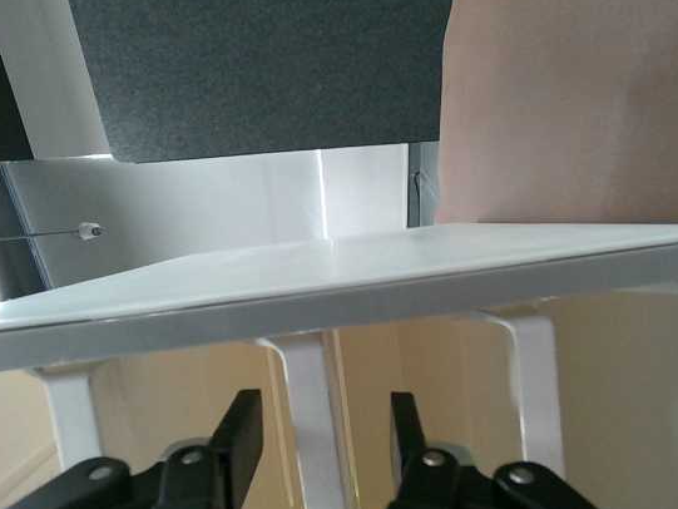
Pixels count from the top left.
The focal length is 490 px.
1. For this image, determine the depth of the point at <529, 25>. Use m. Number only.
0.322
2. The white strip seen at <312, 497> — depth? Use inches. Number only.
5.5
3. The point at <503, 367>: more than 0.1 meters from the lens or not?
Yes
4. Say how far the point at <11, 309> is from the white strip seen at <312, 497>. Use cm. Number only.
11.6
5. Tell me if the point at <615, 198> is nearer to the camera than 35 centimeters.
Yes
